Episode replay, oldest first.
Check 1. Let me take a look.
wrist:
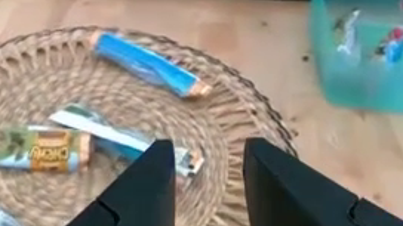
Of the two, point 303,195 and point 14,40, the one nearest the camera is point 303,195.
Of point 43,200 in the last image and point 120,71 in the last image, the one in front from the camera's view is point 43,200 in the last image.
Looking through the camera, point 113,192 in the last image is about 7.8 cm away.
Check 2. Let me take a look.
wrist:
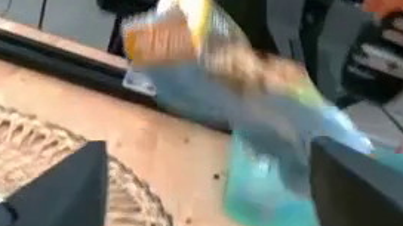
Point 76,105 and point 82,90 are 5.5 cm apart.
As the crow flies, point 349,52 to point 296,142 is 9.3 cm.
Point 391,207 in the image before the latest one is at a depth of 42.9 cm.
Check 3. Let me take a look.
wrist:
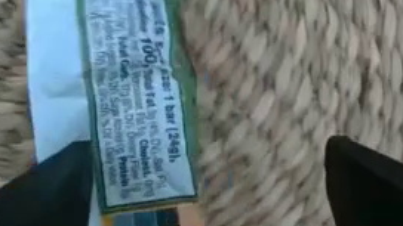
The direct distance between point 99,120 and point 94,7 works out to 2.6 cm.
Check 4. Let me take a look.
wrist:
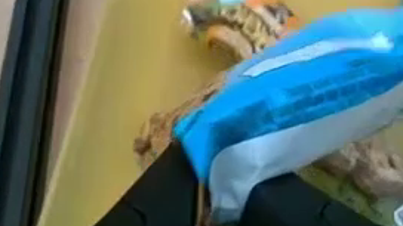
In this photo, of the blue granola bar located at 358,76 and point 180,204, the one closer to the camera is point 180,204.
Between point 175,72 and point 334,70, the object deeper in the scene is point 175,72.
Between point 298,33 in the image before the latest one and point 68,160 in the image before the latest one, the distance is 9.1 cm.
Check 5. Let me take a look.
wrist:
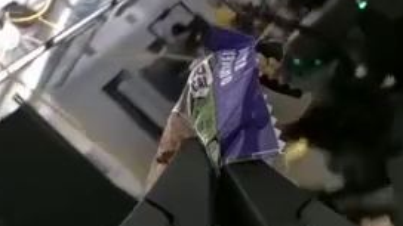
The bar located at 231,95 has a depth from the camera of 10.3 cm.
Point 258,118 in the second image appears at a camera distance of 15.9 cm.
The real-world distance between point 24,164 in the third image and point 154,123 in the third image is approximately 4.4 cm.
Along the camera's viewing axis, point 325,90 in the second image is 21.7 cm out.
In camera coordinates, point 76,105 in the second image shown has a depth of 60.4 cm.
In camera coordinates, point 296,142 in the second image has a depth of 16.2 cm.
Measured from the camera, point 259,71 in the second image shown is 15.5 cm away.
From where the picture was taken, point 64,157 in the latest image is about 256.9 cm away.
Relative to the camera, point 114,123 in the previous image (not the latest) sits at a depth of 19.1 cm.
